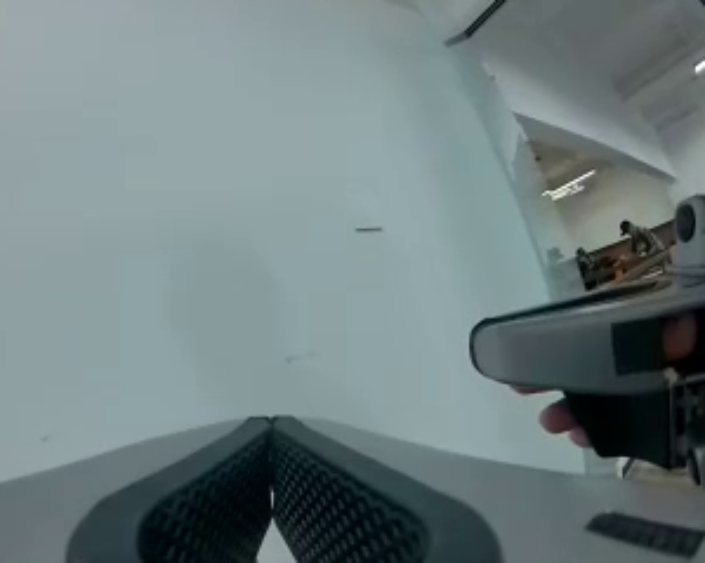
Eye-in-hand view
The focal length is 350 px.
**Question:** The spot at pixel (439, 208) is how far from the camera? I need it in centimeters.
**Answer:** It's about 109.5 cm away.

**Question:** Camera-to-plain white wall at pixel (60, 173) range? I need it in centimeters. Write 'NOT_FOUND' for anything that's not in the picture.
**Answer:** I'd say 52.6 cm.

